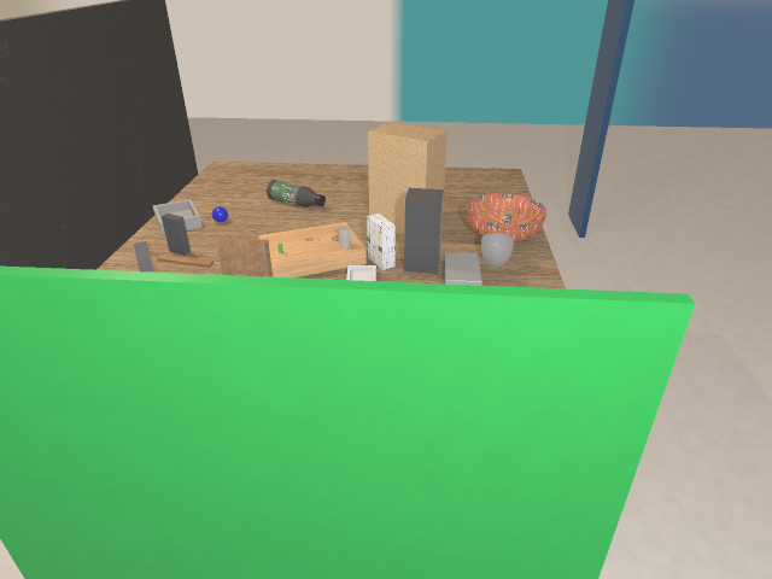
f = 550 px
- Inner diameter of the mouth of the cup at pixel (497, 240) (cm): 6.3 centimeters
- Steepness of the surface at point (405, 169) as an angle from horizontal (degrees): 90 degrees
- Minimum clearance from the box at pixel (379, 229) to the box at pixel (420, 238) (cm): 2.2 centimeters
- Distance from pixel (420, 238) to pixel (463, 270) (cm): 11.0 centimeters
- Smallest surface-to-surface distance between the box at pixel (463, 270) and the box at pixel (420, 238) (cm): 0.9 centimeters
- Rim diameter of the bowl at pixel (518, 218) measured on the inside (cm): 17.6 centimeters
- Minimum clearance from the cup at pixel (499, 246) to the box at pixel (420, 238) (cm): 8.6 centimeters
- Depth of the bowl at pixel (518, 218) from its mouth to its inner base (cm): 6.6 centimeters
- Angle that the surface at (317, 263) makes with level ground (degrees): 89 degrees
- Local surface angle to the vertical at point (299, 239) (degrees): 89 degrees
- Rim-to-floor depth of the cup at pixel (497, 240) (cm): 4.8 centimeters
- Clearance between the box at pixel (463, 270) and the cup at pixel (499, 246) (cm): 1.0 centimeters
